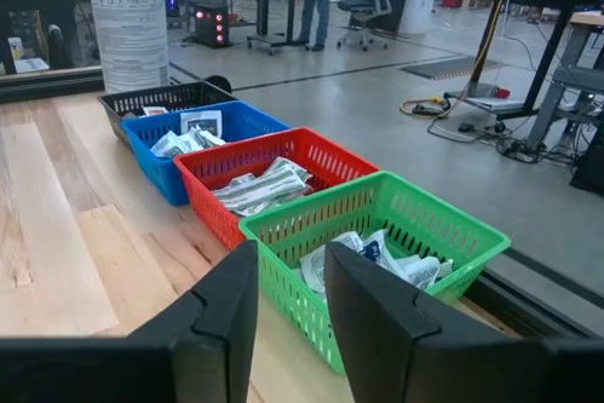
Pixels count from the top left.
What's the remaining forward stroke to the green bin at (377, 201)? Round it.
=> 22cm
The green bin, relative to the gripper: left side or right side?
=> Right
